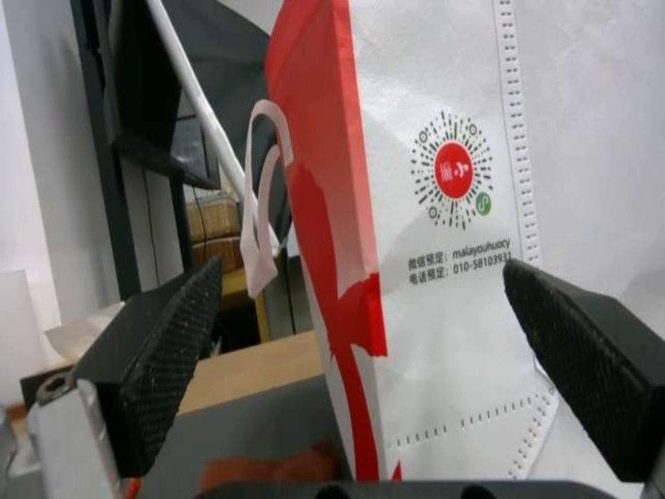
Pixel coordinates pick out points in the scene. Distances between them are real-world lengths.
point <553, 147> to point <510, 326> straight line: 3.3 in
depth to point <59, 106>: 34.7 in
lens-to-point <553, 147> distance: 7.7 in
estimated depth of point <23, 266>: 31.4 in
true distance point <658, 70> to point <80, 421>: 11.3 in
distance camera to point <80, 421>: 2.4 in
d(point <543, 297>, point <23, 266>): 41.5 in
